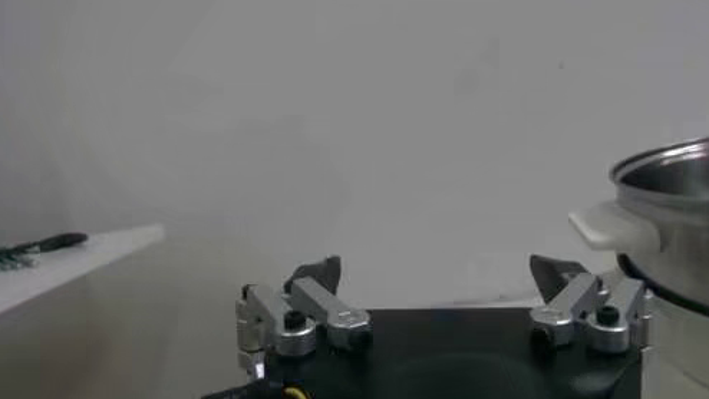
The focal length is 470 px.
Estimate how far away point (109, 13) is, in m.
0.698
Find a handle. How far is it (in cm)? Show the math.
Position in the image: (616, 230)
Edge pixels: (574, 226), (655, 226)
Span in pixels = 655 - 574 = 81 px
True span: about 5.8 cm
Depth = focal length * true span / span in pixels = 470 * 5.8 / 81 = 33.7 cm
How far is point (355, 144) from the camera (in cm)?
69.1
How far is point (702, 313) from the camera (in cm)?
28.4
